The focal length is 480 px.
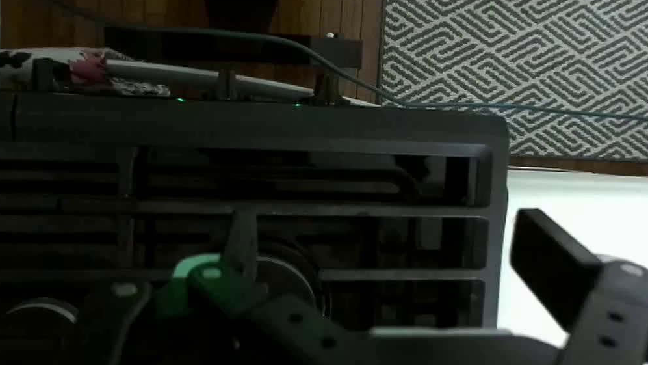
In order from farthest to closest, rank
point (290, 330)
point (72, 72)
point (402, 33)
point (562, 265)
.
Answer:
point (402, 33)
point (72, 72)
point (562, 265)
point (290, 330)

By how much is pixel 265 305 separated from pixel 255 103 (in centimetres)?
27.3

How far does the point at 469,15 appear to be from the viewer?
1330 mm

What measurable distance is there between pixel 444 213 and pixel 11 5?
122.8 centimetres

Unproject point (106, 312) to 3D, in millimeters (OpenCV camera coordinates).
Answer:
(-45, 27, 98)

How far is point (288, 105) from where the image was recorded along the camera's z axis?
0.36 m

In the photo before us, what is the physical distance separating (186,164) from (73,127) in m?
0.08

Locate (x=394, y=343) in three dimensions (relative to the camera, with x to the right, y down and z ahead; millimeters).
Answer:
(13, 31, 93)

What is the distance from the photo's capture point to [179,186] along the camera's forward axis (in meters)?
0.36

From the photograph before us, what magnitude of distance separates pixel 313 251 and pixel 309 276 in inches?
0.85

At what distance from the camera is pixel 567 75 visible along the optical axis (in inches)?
55.07

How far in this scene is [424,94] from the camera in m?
1.33

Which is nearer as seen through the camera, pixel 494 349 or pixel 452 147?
pixel 494 349

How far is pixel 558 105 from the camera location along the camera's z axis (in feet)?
4.60

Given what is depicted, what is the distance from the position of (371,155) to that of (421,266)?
10.3 cm

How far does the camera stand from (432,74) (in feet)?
4.35

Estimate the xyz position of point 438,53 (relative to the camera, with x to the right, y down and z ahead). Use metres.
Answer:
(0.312, -0.355, 1.324)

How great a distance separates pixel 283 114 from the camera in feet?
1.16

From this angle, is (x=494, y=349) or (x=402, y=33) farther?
(x=402, y=33)

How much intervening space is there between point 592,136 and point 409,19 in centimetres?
63.8

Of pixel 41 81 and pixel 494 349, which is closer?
pixel 494 349

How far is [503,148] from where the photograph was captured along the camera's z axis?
1.254 ft

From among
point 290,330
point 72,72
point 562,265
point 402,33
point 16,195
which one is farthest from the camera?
point 402,33
